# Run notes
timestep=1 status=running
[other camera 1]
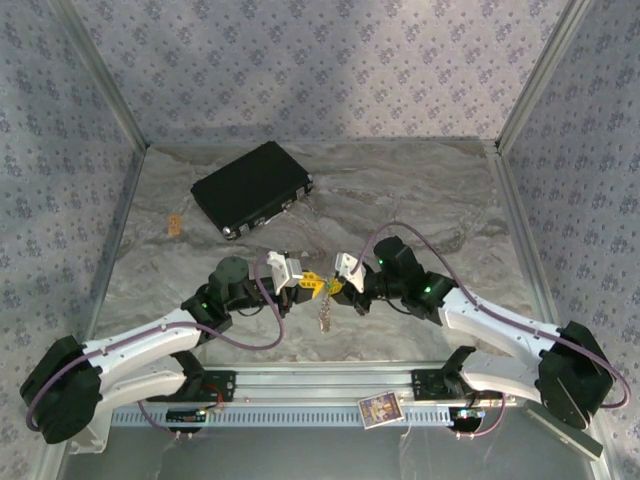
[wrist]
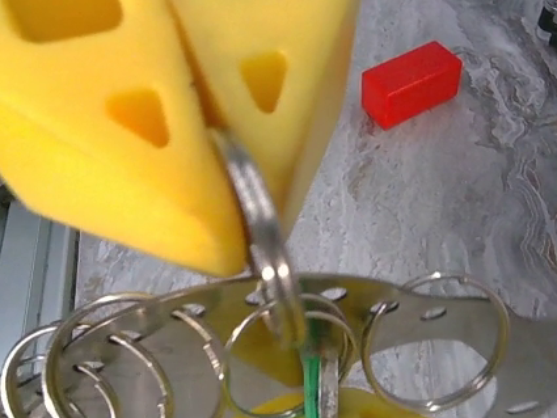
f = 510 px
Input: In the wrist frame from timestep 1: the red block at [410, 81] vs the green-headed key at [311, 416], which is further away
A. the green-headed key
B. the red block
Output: B. the red block
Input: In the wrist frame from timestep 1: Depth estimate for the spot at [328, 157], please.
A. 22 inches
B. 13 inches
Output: B. 13 inches
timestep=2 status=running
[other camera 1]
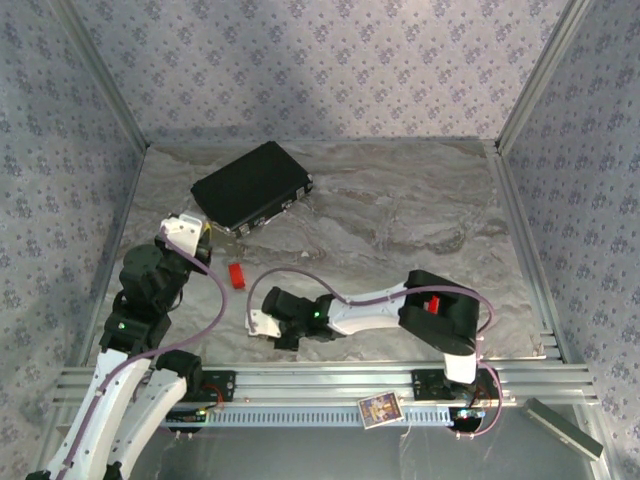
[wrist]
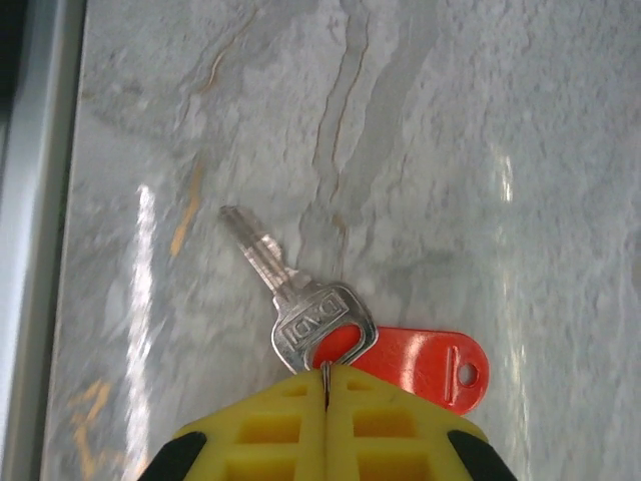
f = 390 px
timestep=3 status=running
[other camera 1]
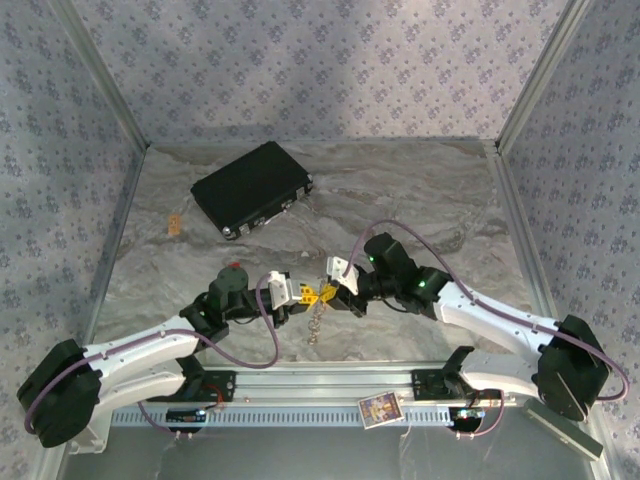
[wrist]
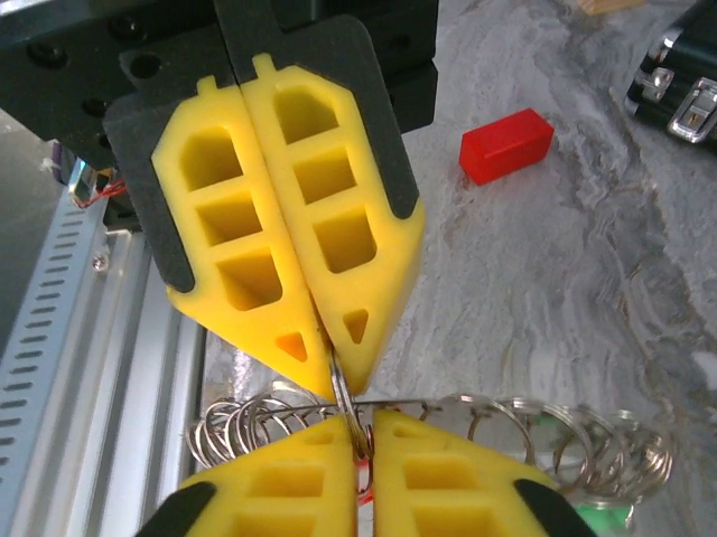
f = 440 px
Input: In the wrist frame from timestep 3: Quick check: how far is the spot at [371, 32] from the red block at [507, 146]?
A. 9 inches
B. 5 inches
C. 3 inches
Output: A. 9 inches
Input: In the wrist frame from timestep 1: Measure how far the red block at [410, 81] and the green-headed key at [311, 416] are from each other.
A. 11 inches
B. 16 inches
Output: A. 11 inches
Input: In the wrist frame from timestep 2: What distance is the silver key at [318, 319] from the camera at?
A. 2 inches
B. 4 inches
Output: B. 4 inches
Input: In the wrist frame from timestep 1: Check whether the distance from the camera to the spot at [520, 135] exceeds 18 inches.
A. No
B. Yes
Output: A. No
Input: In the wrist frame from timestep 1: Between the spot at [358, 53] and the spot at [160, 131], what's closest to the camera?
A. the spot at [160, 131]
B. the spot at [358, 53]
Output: A. the spot at [160, 131]
